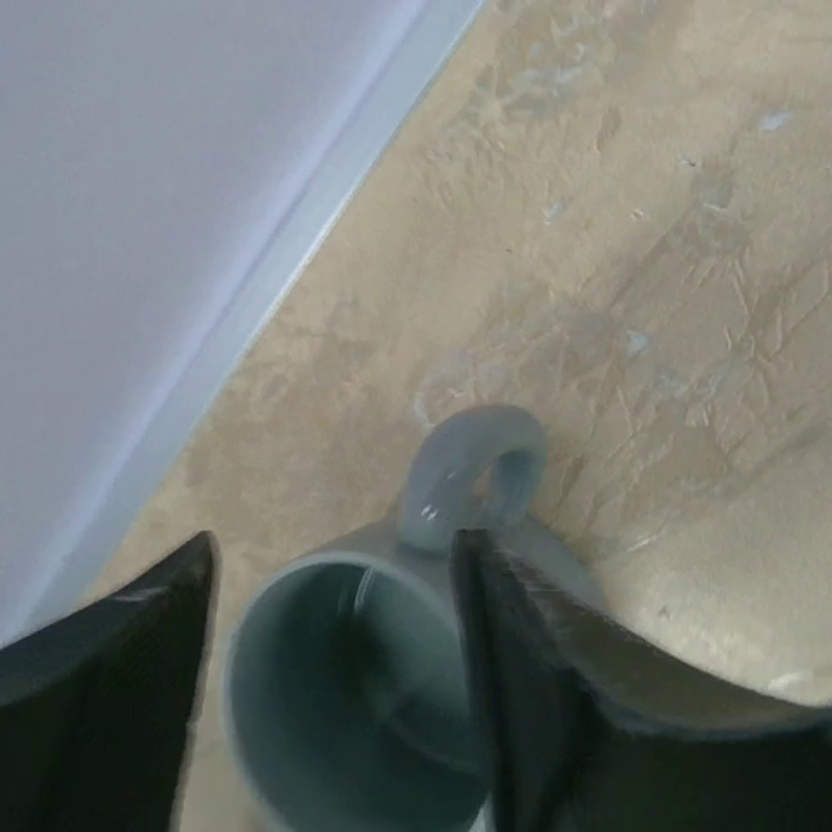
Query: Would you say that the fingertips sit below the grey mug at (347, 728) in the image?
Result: No.
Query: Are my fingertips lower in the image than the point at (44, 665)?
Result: No.
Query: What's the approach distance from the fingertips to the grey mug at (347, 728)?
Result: I'd say 0.017 m.
